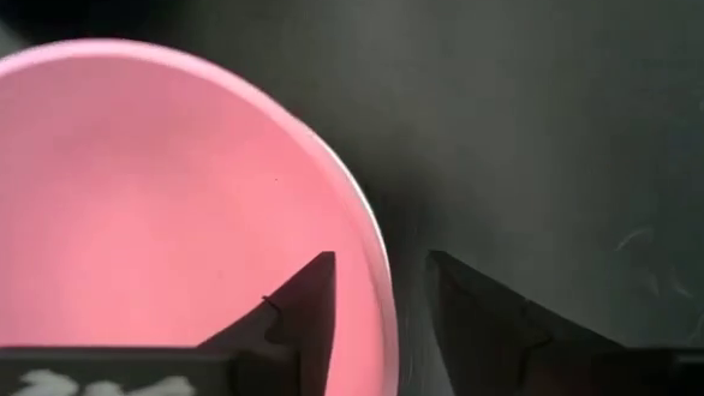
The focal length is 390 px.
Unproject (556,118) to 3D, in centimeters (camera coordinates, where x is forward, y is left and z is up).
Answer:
(19.9, -10.5, 4.1)

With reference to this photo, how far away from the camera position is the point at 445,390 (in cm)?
20.6

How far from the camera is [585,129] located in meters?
0.20

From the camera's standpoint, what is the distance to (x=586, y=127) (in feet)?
0.65

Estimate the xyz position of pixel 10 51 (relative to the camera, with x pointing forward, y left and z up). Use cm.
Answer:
(24.1, 21.8, 9.4)

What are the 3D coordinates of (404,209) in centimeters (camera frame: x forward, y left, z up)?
(21.0, -2.8, -0.6)

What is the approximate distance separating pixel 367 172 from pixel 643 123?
139mm

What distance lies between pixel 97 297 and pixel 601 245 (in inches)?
9.62

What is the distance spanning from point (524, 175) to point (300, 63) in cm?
13.6

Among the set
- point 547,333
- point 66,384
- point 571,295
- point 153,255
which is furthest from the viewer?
point 571,295

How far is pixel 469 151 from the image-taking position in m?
0.21

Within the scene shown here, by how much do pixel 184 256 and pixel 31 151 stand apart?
7.2cm

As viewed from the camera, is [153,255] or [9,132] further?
[153,255]

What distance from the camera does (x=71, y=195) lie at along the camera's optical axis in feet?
0.53

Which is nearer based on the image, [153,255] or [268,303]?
[268,303]

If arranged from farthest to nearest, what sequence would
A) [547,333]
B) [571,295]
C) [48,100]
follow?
[571,295] > [48,100] > [547,333]

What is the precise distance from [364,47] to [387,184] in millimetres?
76

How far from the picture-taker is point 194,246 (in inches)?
6.83

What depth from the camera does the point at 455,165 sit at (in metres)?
0.21

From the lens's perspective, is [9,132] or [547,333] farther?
[9,132]

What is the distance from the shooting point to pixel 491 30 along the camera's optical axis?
20.2 cm

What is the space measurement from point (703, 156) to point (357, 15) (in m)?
0.19

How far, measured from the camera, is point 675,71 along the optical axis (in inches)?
7.43
